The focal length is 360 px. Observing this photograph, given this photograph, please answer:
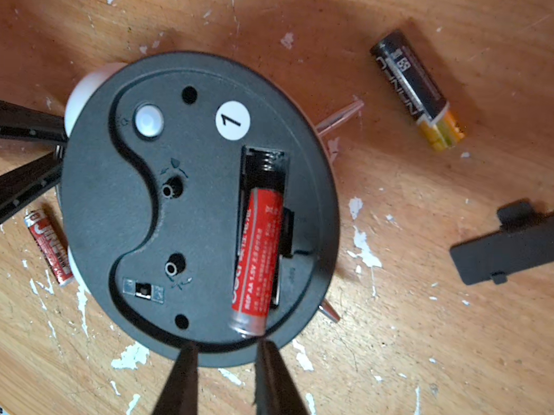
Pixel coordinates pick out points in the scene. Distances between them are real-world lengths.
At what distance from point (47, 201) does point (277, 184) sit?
177mm

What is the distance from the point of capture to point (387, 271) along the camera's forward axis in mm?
180

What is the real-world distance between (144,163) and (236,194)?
1.55 inches

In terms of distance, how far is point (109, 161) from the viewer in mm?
133

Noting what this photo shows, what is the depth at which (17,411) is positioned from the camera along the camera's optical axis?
27.2 cm

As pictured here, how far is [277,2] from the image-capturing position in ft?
0.522

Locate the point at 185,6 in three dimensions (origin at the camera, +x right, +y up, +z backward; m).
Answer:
(-0.048, 0.097, -0.168)

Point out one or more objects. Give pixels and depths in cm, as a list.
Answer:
- black-and-gold battery (416, 91): 14.5 cm
- spring (266, 164): 12.7 cm
- black compartment cover (534, 241): 16.1 cm
- twin-bell alarm clock (200, 209): 13.6 cm
- red AA battery (257, 252): 12.4 cm

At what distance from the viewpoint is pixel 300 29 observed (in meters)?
0.160

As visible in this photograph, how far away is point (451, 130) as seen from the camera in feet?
0.483

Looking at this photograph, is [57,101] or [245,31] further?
[57,101]

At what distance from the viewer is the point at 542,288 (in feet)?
0.552

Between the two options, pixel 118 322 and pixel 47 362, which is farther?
pixel 47 362

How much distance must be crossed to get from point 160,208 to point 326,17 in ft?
0.355

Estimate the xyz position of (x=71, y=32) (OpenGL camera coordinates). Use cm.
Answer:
(-12.1, 9.6, -18.5)

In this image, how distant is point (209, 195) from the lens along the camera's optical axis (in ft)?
0.438

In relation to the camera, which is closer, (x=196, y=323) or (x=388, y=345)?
(x=196, y=323)

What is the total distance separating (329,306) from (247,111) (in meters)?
0.108
